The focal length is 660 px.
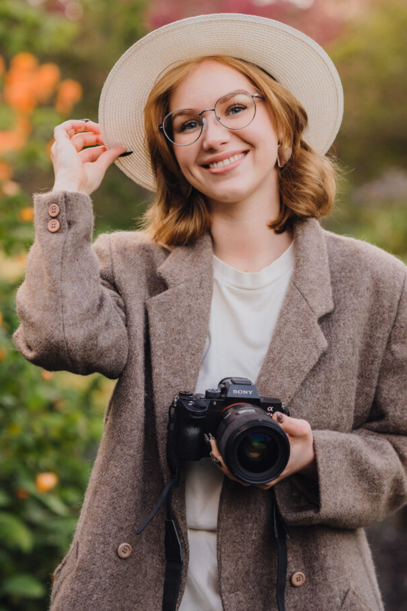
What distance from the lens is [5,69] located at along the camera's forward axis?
25.6 feet

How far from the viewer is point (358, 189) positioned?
10266 mm

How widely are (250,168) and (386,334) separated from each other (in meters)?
0.53

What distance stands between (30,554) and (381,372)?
62.1 inches

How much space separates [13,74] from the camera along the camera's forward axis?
261 inches

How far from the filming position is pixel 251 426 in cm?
129

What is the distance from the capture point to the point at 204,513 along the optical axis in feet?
5.11

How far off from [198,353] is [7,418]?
3.64ft

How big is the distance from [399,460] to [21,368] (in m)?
1.35

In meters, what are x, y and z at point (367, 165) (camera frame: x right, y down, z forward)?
(2.36, -2.02, 9.43)

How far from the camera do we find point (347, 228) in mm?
9449

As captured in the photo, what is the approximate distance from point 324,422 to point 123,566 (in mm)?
573

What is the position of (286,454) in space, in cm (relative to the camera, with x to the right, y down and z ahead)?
(17, 31, 135)

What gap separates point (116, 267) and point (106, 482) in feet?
1.70

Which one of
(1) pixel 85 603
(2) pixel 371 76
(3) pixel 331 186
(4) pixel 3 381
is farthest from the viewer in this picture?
(2) pixel 371 76

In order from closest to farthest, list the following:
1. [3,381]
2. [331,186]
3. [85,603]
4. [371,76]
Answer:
[85,603], [331,186], [3,381], [371,76]

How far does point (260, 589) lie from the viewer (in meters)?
1.52

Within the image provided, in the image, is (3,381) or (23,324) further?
(3,381)

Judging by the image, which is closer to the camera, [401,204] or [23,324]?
[23,324]

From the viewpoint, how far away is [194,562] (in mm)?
1551

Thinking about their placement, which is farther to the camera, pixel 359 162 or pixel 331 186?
pixel 359 162

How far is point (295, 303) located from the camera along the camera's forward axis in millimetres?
1616

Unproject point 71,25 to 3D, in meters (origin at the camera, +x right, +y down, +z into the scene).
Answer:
(-0.63, -1.35, 3.16)
